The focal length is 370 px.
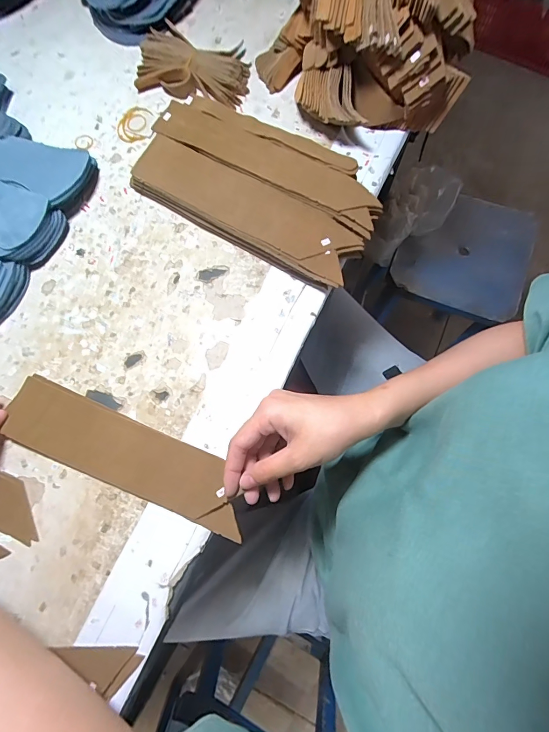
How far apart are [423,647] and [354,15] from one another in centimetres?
46.3

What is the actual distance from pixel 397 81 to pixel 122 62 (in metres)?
0.327

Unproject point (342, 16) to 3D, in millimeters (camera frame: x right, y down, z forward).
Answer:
(62, -314, 333)

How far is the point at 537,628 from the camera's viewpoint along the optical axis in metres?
0.142

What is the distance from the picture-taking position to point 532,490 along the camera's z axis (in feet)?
0.575

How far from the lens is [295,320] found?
0.360 meters

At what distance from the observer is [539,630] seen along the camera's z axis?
142 millimetres

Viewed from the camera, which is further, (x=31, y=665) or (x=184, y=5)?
(x=184, y=5)

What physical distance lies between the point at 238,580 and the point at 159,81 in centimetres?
60.4

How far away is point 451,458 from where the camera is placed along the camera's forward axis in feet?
0.728

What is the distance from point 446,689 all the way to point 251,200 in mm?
370

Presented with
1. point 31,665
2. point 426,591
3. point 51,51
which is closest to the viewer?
point 426,591

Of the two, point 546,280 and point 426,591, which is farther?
point 546,280

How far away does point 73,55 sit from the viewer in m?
0.452

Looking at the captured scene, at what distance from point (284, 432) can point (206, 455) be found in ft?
0.257

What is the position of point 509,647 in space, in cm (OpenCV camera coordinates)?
(9.2, 11.0, 14.5)

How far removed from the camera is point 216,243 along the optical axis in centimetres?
38.2

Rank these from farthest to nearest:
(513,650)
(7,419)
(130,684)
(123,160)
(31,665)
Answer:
1. (123,160)
2. (7,419)
3. (130,684)
4. (31,665)
5. (513,650)

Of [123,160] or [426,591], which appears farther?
[123,160]

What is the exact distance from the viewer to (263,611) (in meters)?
0.462

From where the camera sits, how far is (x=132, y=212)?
393 millimetres

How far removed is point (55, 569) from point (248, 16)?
62.3 centimetres

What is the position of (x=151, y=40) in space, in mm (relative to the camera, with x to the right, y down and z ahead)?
(-145, -382, 435)
